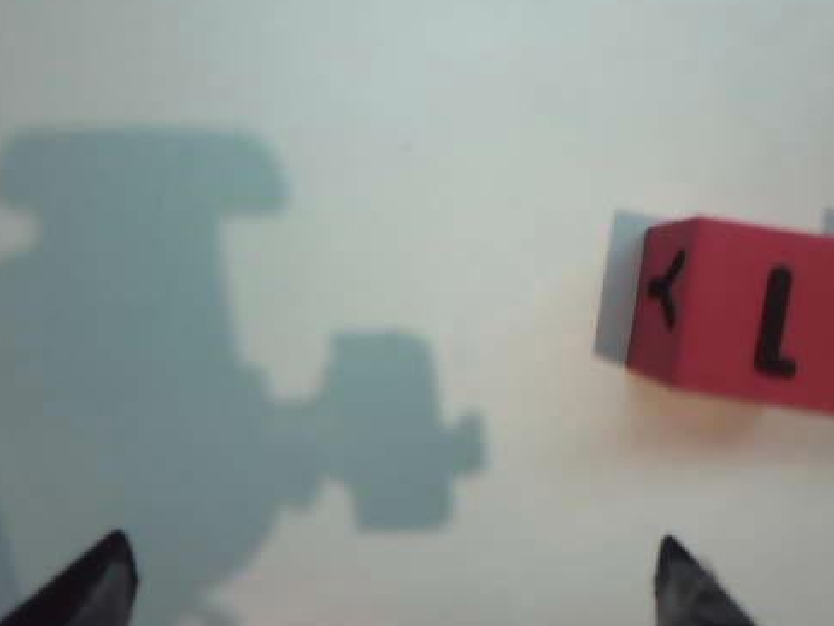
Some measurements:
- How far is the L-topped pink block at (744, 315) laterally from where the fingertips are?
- 3 in to the right
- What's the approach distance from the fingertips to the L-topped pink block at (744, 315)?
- about 4 in
